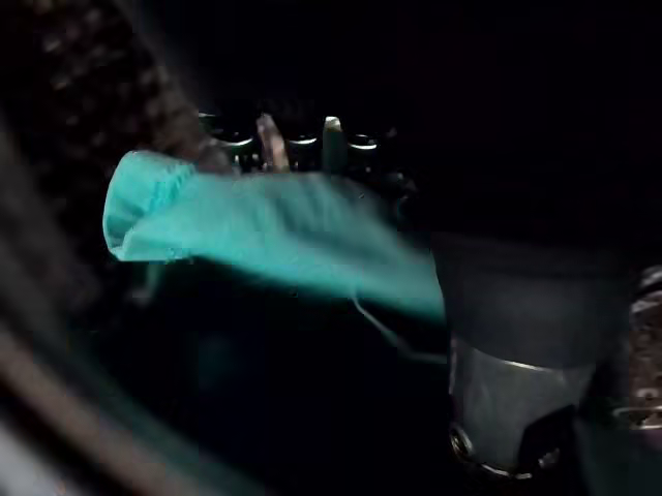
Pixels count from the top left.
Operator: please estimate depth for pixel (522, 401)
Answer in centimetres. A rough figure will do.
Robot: Around 13 centimetres.
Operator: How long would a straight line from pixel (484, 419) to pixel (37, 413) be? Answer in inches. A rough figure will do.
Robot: Just about 6 inches.
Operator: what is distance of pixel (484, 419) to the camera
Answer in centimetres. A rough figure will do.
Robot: Somewhere near 14 centimetres.
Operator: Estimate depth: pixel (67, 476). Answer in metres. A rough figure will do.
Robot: Its depth is about 0.09 metres.
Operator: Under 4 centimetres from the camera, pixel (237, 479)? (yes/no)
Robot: No
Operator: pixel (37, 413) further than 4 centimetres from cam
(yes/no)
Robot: Yes
